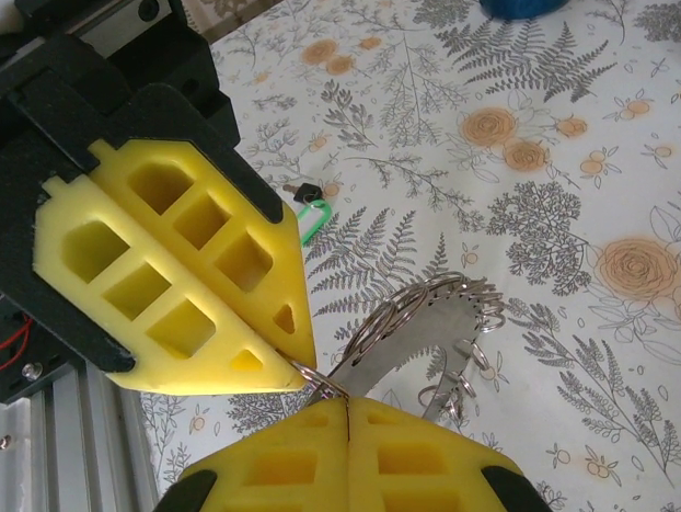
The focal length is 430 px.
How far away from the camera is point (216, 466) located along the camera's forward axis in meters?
0.064

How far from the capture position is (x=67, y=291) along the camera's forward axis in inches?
3.15

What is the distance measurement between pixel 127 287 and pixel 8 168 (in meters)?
0.032

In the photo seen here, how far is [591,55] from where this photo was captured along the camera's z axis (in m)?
0.330

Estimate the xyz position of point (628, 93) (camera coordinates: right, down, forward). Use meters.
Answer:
(0.206, -0.116, 0.301)

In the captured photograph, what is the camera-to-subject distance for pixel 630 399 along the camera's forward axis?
20.8cm

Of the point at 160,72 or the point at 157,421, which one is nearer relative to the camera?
the point at 160,72

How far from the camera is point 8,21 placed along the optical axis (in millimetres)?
97

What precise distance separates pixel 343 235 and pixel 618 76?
235 millimetres

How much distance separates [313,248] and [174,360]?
0.767 feet

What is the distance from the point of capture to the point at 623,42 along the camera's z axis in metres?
0.328

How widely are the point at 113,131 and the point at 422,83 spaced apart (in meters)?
0.335

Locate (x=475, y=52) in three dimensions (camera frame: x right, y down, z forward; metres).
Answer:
(0.119, -0.179, 0.373)

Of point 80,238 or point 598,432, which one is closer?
point 80,238

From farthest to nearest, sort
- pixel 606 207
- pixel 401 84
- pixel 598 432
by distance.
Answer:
1. pixel 401 84
2. pixel 606 207
3. pixel 598 432

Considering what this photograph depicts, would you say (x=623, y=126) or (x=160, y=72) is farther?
(x=623, y=126)

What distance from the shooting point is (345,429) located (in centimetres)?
7.5

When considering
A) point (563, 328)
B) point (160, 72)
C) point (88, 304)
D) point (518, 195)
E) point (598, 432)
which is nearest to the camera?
point (88, 304)

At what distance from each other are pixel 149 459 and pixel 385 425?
10.05 inches

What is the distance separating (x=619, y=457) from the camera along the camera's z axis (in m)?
0.197

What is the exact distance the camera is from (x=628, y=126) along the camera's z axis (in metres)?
0.287

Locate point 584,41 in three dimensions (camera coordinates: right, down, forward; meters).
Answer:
(0.197, -0.173, 0.341)
